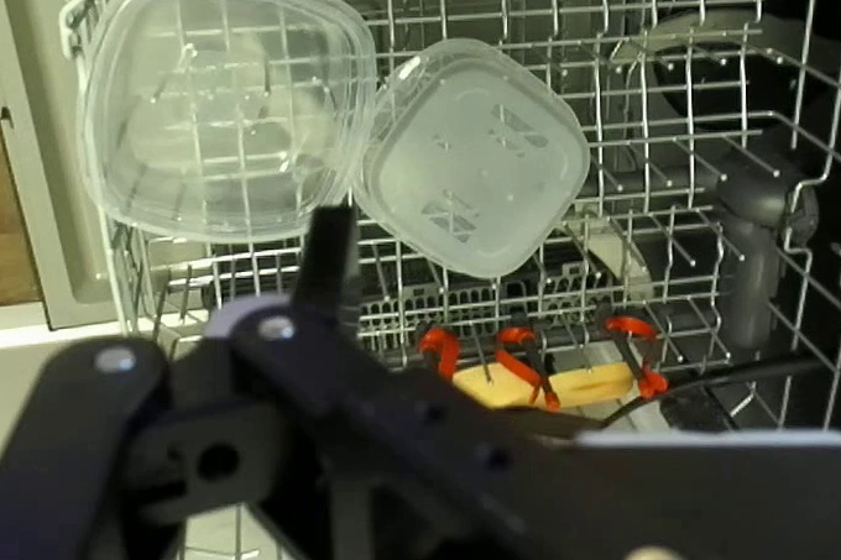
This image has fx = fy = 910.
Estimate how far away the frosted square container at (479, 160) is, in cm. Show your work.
Physical size ≈ 15.2 cm
Opposite edges: (407, 244), (528, 70)
Apparent size = √((528 - 407)² + (244 - 70)²) = 212 px
Distance from the camera = focal length · physical size / apparent size = 910 · 15.2 / 212 = 65.2 cm
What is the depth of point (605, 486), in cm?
7.8
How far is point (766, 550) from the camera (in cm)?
8.2
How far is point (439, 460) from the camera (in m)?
0.085
